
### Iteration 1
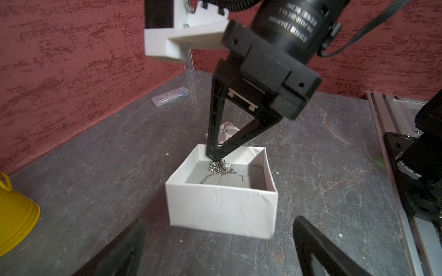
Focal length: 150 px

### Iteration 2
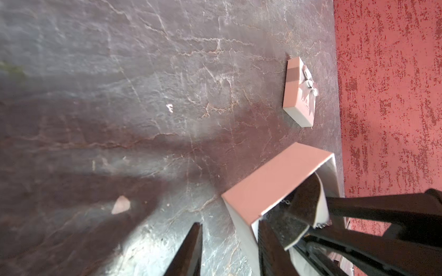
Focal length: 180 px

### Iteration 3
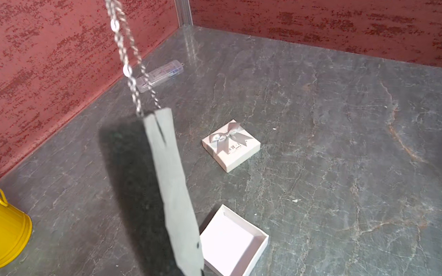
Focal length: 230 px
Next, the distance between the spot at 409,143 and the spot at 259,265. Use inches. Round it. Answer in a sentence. Taking depth into account, the spot at 409,143 and the spot at 259,265 are 12 inches apart.
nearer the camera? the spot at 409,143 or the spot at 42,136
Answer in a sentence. Checking the spot at 409,143 against the spot at 42,136, the one with less depth is the spot at 409,143.
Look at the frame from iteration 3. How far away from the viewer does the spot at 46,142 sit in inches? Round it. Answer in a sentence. In camera coordinates, the spot at 46,142 has a depth of 20 inches.
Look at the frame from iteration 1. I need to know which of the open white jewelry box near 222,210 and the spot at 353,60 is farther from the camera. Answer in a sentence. Checking the open white jewelry box near 222,210 against the spot at 353,60, the farther from the camera turns out to be the spot at 353,60.
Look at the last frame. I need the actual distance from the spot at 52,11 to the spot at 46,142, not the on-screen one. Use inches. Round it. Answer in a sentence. The Euclidean distance from the spot at 52,11 to the spot at 46,142 measures 10 inches.
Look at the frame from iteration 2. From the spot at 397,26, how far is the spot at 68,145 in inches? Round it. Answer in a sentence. The direct distance between the spot at 397,26 and the spot at 68,145 works out to 29 inches.
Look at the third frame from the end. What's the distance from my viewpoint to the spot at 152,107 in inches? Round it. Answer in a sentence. The camera is separated from the spot at 152,107 by 20 inches.
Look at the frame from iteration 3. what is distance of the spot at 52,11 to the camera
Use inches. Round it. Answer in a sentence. Relative to the camera, the spot at 52,11 sits at a depth of 18 inches.
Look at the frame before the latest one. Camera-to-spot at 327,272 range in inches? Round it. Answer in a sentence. Along the camera's viewing axis, the spot at 327,272 is 4 inches out.
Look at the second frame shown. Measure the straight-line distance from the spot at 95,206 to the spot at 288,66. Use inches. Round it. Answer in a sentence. The actual distance between the spot at 95,206 and the spot at 288,66 is close to 10 inches.
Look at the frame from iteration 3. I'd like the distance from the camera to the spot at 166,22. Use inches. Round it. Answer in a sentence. The z-distance from the camera to the spot at 166,22 is 30 inches.
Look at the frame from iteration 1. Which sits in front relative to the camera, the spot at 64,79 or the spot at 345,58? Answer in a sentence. Comparing the spot at 64,79 with the spot at 345,58, the nearer to the camera is the spot at 64,79.
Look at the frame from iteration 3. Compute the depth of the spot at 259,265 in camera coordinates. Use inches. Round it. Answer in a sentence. Measured from the camera, the spot at 259,265 is 12 inches away.
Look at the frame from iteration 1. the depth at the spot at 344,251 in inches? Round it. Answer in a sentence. The range from the camera to the spot at 344,251 is 9 inches.
